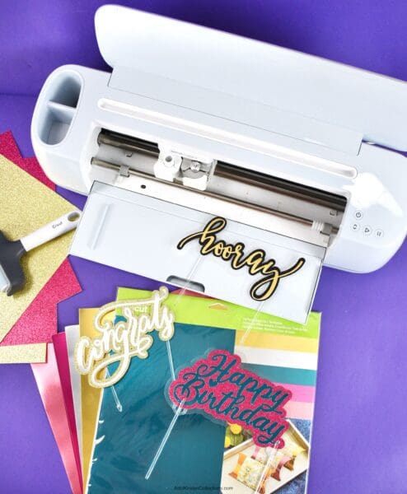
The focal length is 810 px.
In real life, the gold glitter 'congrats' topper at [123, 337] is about 17 cm long.
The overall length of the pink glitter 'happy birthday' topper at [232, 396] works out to 17 cm.
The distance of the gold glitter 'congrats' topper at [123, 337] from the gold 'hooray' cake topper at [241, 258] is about 21 cm.
